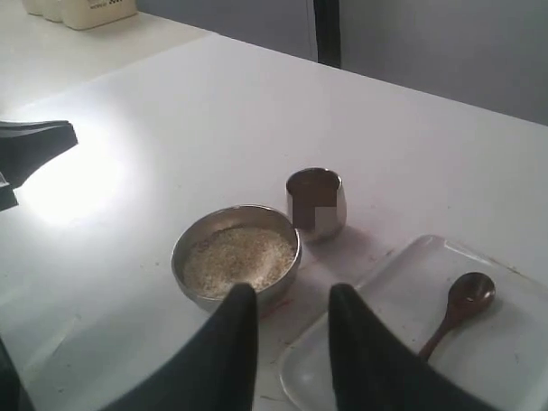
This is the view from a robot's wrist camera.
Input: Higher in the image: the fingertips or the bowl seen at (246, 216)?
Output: The bowl seen at (246, 216)
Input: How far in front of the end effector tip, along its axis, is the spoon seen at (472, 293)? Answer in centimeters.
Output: ~29.9 centimeters
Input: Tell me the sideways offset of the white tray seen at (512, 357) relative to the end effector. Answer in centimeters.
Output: 21.2 centimeters right
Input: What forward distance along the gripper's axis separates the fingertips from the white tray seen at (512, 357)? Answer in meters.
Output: ~0.236 meters
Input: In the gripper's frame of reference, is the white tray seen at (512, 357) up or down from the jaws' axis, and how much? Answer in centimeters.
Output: 21.4 centimeters down
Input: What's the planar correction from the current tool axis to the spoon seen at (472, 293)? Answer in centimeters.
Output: 19.6 centimeters right and 18.5 centimeters down
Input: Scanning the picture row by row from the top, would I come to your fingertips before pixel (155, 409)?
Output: Yes
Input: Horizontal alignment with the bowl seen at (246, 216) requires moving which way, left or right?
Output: Left
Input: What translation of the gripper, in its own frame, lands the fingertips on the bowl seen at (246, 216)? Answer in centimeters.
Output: 4.6 centimeters left, 13.9 centimeters down and 39.6 centimeters forward
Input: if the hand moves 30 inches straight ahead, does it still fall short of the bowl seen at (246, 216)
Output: No
